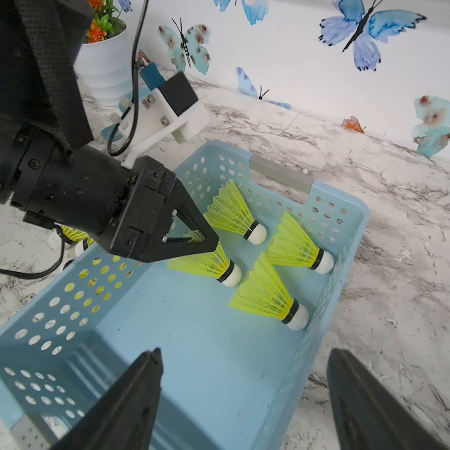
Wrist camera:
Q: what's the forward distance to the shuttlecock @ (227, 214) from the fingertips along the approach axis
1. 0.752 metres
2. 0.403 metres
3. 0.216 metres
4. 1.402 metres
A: 3.
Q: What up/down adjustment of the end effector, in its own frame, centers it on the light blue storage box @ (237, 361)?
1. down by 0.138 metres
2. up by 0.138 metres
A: 1.
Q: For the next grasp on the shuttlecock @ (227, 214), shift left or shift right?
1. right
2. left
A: 2.
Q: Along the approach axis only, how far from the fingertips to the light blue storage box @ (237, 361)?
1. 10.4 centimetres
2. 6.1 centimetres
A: 1.
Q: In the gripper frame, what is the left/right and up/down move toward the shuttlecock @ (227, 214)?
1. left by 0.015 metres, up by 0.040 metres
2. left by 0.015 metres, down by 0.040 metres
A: 2.
